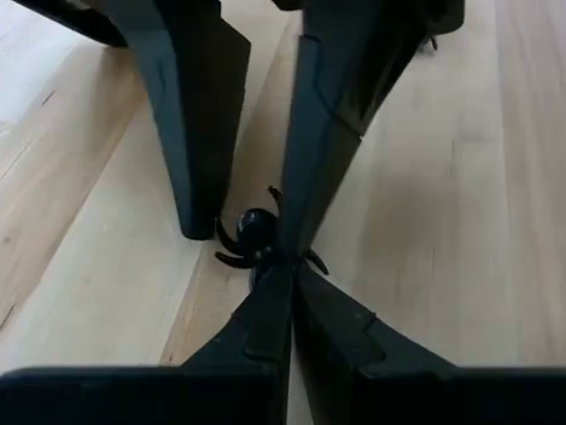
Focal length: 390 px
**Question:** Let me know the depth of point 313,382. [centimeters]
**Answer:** 8.4 centimeters

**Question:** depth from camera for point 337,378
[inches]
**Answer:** 2.7 inches

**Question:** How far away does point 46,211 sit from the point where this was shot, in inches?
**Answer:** 4.8 inches

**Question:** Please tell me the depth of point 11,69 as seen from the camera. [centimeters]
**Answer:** 15.6 centimeters

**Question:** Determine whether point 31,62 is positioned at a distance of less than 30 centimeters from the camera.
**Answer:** yes

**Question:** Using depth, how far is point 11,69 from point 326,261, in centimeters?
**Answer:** 15.3 centimeters

